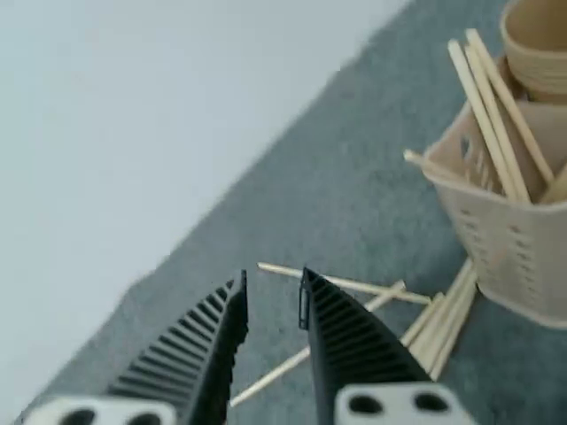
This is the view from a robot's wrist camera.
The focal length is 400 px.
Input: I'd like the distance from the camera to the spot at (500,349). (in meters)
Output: 0.275 m
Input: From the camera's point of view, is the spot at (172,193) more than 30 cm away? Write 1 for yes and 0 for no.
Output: 1
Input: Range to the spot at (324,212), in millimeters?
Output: 385 mm
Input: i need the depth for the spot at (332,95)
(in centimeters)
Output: 46.5 cm
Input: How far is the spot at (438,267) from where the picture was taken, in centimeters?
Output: 31.9 cm
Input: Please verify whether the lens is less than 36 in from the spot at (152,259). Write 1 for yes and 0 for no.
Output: 1
